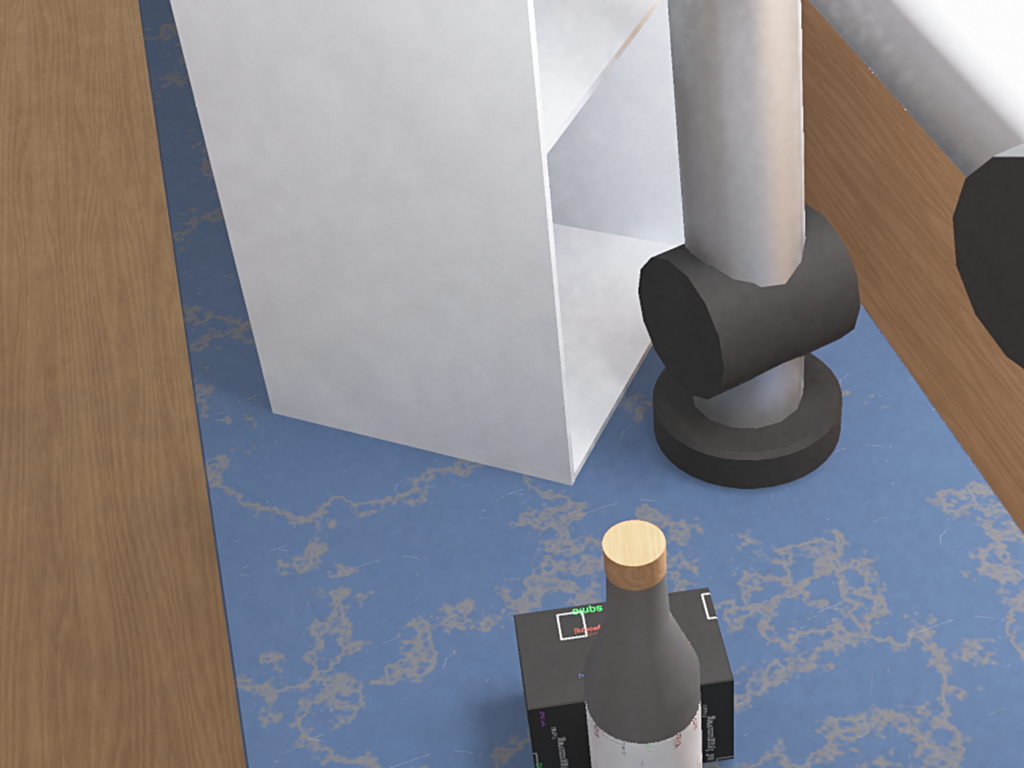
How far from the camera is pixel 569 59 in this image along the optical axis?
1029mm

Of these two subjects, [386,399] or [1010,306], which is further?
[386,399]

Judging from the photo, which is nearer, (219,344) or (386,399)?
(386,399)

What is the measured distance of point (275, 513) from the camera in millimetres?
1130

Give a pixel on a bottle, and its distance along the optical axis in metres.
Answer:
(641,663), 0.786 metres

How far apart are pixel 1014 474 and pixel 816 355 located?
428mm

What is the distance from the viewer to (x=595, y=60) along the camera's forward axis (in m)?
1.025

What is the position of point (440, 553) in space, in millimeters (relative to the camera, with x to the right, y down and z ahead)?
(-49, 116, 1086)

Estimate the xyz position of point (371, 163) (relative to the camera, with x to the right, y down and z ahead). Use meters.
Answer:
(-0.089, -0.140, 1.010)

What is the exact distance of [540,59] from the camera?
3.389 feet

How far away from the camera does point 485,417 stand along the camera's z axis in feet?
3.666

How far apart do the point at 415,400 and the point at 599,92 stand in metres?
0.304

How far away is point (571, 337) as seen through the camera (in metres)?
1.243

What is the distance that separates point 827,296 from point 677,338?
103 millimetres

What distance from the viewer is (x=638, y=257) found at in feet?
4.315

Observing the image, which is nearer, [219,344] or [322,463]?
[322,463]

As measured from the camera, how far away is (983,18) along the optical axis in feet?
2.272

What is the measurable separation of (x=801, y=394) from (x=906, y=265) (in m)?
0.617
